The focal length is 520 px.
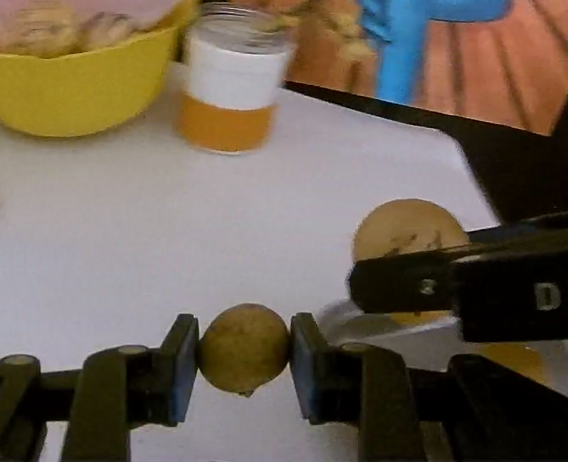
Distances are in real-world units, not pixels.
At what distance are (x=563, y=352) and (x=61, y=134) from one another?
39.3cm

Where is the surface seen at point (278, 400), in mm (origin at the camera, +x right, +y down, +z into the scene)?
(-2, 85, 253)

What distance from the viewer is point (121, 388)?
9.0 cm

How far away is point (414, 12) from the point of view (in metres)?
0.691

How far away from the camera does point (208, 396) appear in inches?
9.73

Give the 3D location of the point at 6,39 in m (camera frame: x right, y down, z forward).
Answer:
(-0.182, -0.125, 0.291)

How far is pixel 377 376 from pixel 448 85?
0.757m

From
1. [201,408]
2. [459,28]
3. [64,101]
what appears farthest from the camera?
[459,28]

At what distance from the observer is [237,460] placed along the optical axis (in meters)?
0.222

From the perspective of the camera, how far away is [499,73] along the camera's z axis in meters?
0.759

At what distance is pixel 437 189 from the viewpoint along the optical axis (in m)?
0.446

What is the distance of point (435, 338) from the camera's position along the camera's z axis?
0.304 metres

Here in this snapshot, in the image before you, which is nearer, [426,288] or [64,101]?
[426,288]

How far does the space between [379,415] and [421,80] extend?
29.67 inches

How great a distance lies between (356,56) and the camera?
0.737 meters

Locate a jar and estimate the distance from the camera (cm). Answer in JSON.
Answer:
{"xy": [231, 85], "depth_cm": 37.1}

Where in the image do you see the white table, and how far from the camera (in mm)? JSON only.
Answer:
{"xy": [113, 247], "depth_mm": 309}

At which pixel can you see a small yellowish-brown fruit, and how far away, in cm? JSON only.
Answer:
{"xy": [244, 349], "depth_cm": 14.1}

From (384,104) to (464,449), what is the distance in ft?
2.530

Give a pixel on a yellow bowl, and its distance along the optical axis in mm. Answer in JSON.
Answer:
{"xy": [71, 85], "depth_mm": 319}

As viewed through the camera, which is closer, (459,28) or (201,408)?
(201,408)
